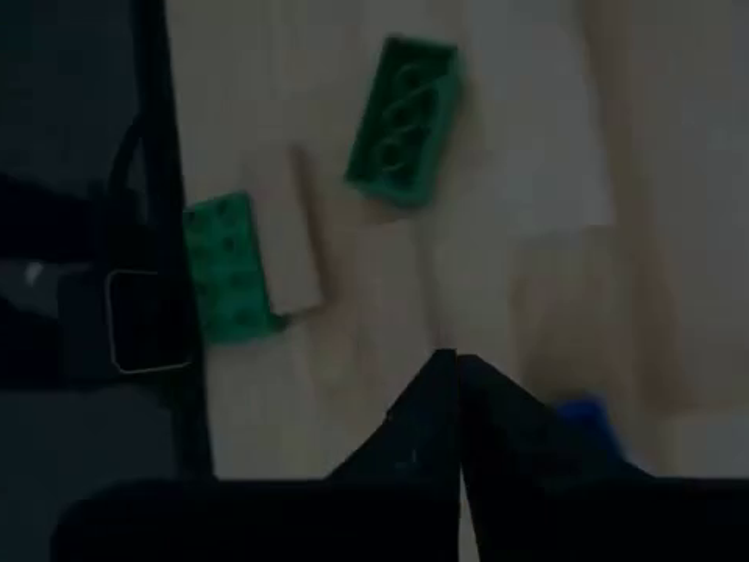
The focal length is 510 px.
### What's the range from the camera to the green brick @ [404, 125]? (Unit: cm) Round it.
21 cm

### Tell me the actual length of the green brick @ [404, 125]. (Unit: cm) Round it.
7 cm

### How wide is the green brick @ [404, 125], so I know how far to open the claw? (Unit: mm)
36 mm

